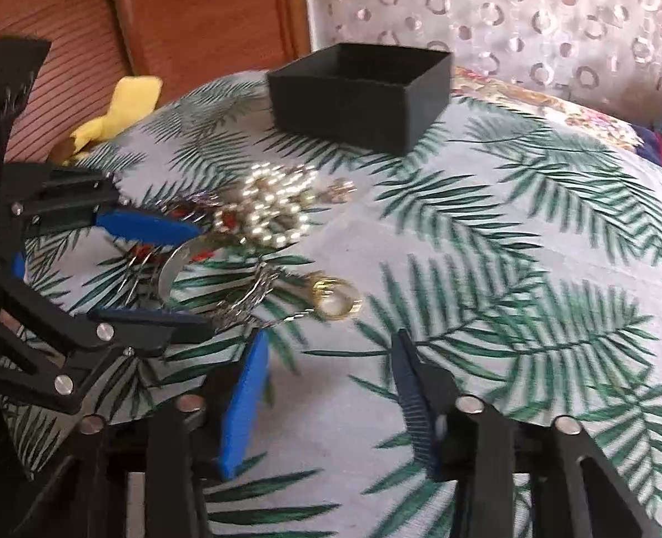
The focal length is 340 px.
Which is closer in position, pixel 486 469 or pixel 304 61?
pixel 486 469

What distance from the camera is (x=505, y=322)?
0.468ft

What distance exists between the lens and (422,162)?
0.235 metres

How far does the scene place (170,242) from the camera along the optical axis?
0.175 metres

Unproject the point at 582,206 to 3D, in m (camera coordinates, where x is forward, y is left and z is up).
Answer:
(0.188, -0.175, 0.041)

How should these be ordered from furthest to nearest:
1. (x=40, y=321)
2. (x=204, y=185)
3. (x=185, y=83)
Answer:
(x=185, y=83), (x=204, y=185), (x=40, y=321)

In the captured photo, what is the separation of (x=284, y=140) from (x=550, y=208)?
0.216 meters

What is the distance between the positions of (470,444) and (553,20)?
211.4 centimetres

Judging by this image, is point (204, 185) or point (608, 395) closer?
point (608, 395)

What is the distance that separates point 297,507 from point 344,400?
47 millimetres

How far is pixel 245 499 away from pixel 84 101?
99.8 cm

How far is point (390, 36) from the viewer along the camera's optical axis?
5.806 feet

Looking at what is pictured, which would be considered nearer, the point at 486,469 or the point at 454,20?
the point at 486,469

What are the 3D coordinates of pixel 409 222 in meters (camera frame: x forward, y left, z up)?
(0.193, -0.045, 0.026)

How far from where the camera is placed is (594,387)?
11.2 cm

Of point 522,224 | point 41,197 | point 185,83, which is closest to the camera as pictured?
point 41,197

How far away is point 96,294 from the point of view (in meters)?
0.180

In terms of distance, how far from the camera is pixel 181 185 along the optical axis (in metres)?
0.249

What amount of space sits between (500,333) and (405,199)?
0.341ft

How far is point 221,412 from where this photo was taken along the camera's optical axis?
74 millimetres

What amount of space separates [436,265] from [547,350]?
0.071 m

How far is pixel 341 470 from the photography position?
11.0cm

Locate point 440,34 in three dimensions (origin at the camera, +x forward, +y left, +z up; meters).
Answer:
(1.608, -0.656, 1.379)
